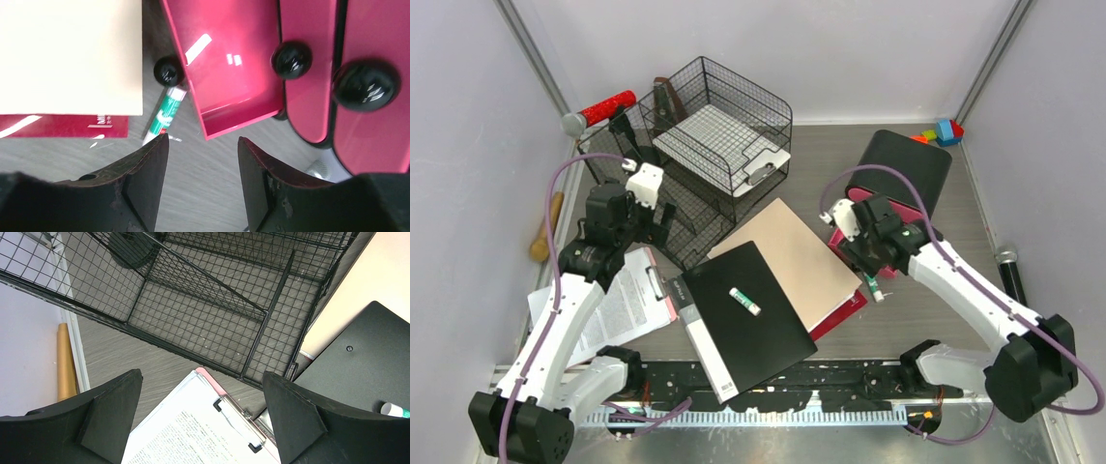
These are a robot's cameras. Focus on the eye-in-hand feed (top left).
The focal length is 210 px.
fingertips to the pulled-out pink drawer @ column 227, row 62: 12 cm.
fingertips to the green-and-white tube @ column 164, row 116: 9 cm.
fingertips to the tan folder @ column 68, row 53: 13 cm.
